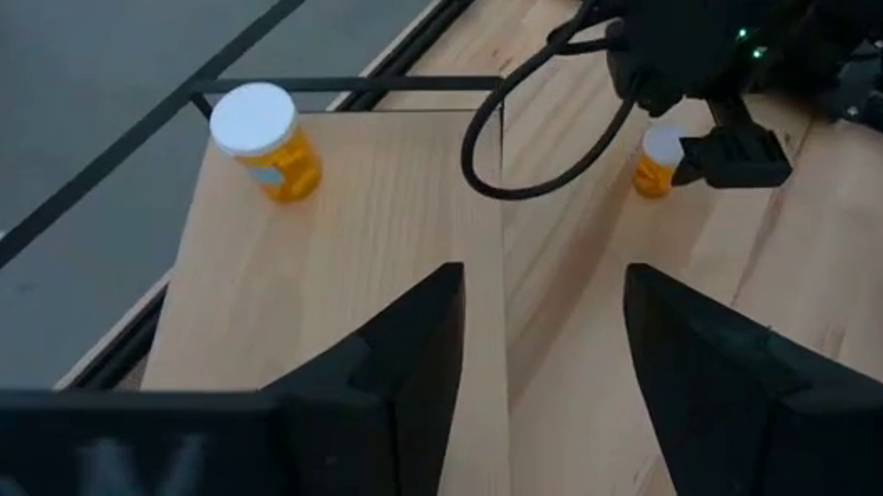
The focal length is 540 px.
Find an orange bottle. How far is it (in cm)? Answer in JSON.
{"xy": [255, 128], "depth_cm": 28.6}
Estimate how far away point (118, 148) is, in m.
1.53
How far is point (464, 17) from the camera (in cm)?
62.2
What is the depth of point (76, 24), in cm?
176.5
